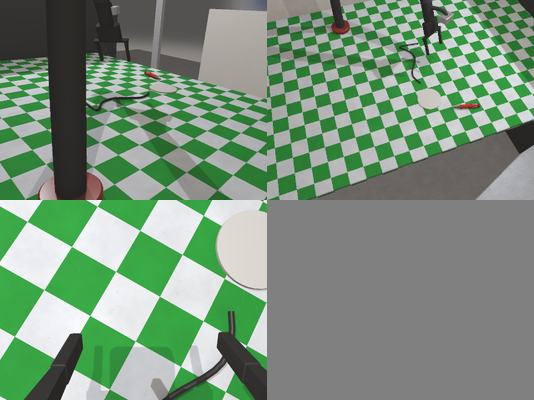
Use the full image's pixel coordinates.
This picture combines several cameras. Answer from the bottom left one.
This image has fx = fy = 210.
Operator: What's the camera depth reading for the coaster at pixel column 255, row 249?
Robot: Around 0.263 m
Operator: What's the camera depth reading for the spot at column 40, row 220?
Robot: Around 0.247 m
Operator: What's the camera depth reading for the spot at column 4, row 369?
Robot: Around 0.224 m
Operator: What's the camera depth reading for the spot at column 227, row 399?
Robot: Around 0.242 m
